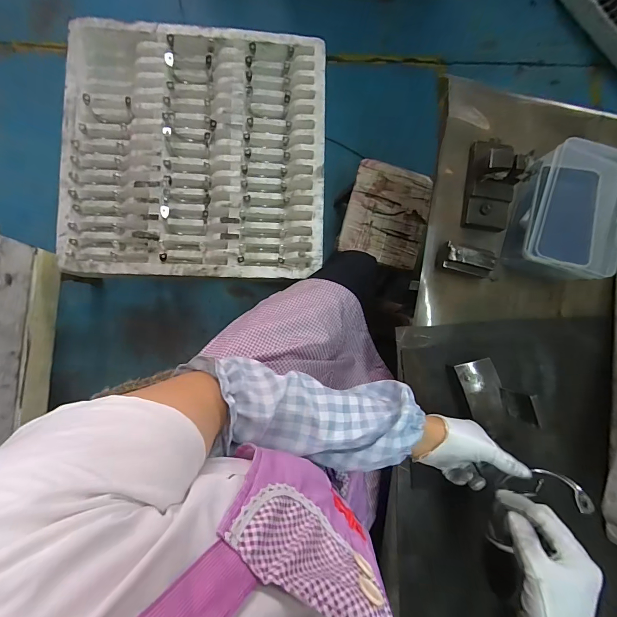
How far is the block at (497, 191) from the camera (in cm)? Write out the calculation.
Edges: (500, 142), (488, 231)
True size: about 13.1 cm
Apparent size = sqrt((500 - 488)^2 + (231 - 142)^2) = 90 px
Focal length: about 340 px
Depth = focal length * true size / apparent size = 340 * 13.1 / 90 = 49.5 cm
